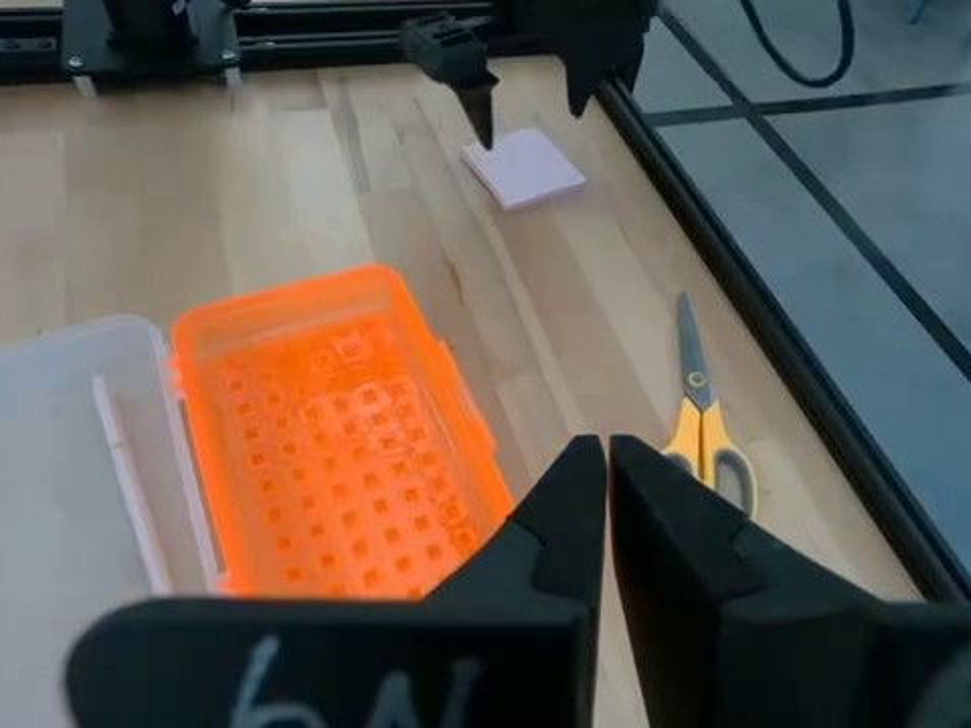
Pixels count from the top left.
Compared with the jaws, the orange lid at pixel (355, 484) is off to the left.
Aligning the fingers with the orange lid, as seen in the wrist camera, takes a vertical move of 5.2 in down.
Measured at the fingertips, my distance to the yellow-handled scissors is 12.3 in.
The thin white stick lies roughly 12.8 in from the fingertips.
